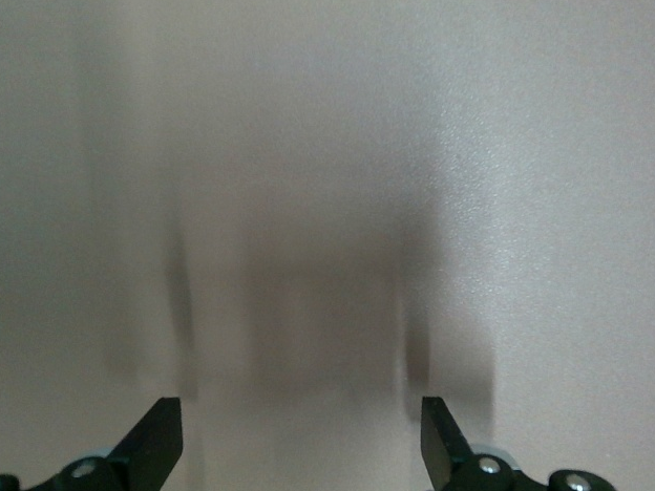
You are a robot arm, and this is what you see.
camera range to the spot at pixel [372, 388]: 155 mm.
camera range to the spot at pixel [423, 218]: 147 mm.
camera range to the spot at pixel [272, 195]: 153 mm.
camera range to the spot at pixel [635, 183]: 136 mm.
camera range to the spot at pixel [120, 273]: 164 mm.
camera range to the spot at pixel [642, 467]: 145 mm.
the spot at pixel [247, 294] depth (from camera): 158 mm.
